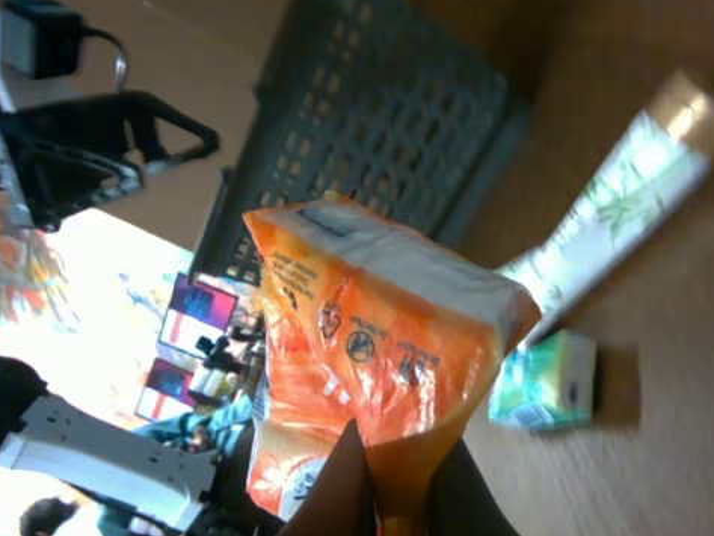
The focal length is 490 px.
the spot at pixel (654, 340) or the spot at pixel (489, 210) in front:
spot at pixel (654, 340)
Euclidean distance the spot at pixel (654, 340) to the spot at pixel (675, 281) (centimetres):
3.6
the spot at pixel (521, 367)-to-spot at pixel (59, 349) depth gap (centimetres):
278.9
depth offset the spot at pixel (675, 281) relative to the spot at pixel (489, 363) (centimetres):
20.1
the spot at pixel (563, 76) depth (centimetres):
50.8
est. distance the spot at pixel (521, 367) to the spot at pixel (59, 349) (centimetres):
340.4
